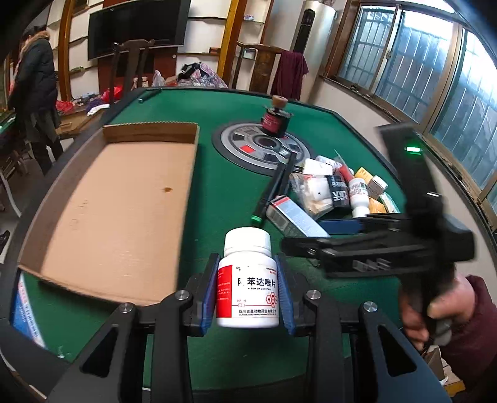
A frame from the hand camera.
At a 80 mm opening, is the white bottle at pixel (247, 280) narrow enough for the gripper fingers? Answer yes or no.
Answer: Yes.
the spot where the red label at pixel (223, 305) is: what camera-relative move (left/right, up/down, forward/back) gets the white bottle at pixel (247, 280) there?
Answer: 12 mm to the left / 13 mm down / 4 mm back.
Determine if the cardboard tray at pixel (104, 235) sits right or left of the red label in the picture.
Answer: Left.
